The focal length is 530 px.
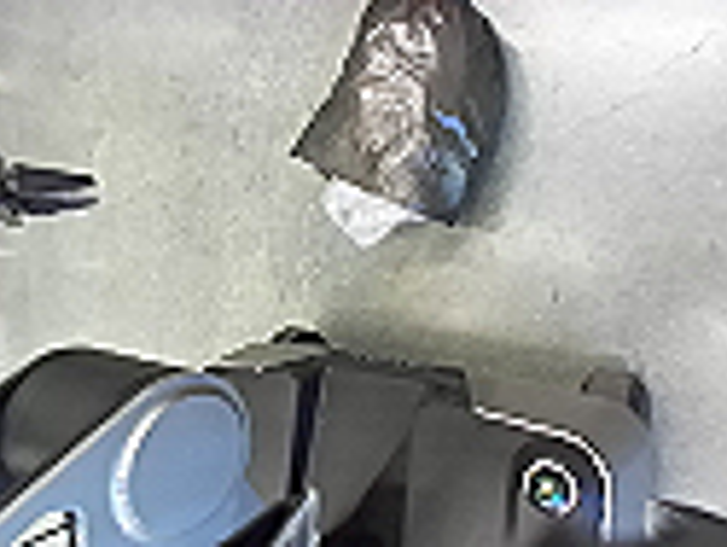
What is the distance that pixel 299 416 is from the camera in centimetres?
74.8

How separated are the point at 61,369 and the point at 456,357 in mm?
628

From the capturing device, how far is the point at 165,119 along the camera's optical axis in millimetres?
1361

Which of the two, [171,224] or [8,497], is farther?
[171,224]

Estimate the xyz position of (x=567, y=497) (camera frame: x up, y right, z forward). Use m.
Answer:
(-0.219, 0.199, 0.497)

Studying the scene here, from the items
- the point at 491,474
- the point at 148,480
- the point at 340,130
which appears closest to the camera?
the point at 148,480

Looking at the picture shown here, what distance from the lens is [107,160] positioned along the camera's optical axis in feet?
5.01

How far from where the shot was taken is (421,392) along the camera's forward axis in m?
0.67

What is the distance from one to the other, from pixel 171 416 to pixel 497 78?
65.3 centimetres

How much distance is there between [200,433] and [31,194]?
36.1 cm

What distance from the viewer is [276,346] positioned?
0.91 m

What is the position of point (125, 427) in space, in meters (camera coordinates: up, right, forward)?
(-0.090, -0.137, 0.320)

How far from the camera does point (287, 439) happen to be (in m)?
0.74

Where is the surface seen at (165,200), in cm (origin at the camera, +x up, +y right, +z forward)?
(18.3, -49.3, 137.5)

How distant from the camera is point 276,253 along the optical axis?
1140mm

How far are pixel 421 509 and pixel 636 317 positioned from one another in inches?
15.64

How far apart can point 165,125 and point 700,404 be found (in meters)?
1.29

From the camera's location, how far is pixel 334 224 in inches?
40.86

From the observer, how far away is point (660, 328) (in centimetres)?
69.5

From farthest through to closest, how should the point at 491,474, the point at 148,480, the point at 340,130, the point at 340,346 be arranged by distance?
the point at 340,346 > the point at 340,130 > the point at 491,474 > the point at 148,480

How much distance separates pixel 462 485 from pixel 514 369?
11.38 inches

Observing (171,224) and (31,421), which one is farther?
(171,224)
